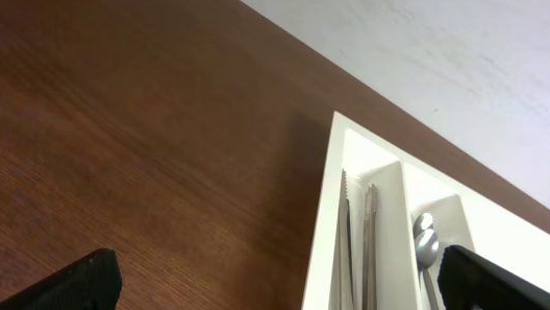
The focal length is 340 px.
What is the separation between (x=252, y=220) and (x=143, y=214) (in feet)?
0.293

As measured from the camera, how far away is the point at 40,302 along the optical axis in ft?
0.222

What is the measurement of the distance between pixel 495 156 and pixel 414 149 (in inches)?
7.45

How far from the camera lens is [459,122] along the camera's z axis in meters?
0.581

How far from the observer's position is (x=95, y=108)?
29.7 cm

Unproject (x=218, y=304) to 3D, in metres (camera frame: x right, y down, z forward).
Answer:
(-0.039, 0.102, 0.235)

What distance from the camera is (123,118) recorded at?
0.303 m

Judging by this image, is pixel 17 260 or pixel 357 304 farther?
pixel 357 304

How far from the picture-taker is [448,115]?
1.906 ft

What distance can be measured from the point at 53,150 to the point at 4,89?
7.0 centimetres

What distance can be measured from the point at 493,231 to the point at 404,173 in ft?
0.494

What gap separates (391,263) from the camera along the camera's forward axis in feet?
0.967

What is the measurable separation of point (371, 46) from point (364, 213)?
0.326 m

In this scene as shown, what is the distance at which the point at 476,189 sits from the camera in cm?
52.9

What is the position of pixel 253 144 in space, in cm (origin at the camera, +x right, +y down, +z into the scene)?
(-2.2, -1.1, 36.1)

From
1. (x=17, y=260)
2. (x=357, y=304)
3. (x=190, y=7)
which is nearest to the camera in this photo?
(x=17, y=260)

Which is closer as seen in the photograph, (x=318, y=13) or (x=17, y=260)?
(x=17, y=260)

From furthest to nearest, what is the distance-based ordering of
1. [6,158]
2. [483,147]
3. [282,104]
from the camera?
[483,147] → [282,104] → [6,158]

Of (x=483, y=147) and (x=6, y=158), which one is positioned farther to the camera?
(x=483, y=147)

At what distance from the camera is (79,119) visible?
0.925ft

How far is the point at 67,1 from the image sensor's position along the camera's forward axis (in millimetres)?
376

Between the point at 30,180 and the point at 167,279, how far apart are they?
0.376 feet

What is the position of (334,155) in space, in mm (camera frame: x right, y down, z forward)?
(58, 0, 328)
